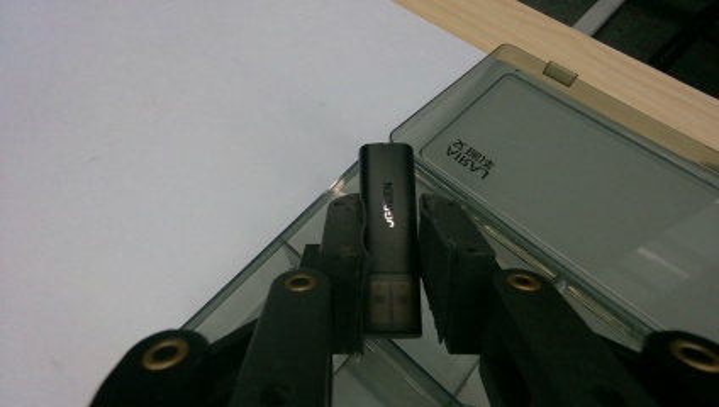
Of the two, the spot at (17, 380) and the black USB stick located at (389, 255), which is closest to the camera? the black USB stick located at (389, 255)
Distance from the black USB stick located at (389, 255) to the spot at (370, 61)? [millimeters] 196mm
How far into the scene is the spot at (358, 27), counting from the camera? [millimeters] 265mm
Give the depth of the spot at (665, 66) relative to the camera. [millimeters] 996mm
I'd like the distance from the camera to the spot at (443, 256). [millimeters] 76mm
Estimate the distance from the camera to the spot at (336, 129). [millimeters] 225mm
